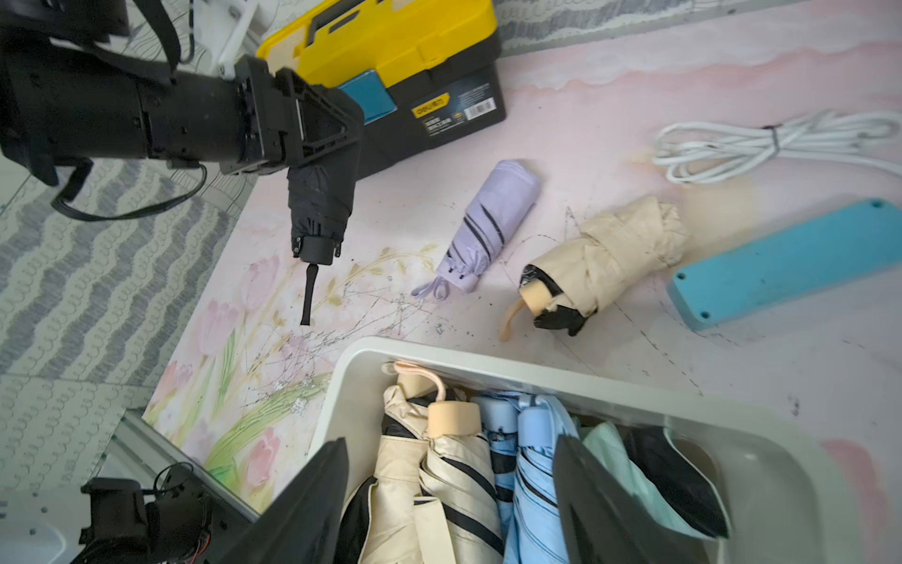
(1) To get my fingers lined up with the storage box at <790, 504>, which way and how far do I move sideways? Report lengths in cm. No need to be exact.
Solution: right by 16 centimetres
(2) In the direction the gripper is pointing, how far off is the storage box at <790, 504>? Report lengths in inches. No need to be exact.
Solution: 1 inch
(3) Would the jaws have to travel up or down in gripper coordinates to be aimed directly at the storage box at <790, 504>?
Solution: down
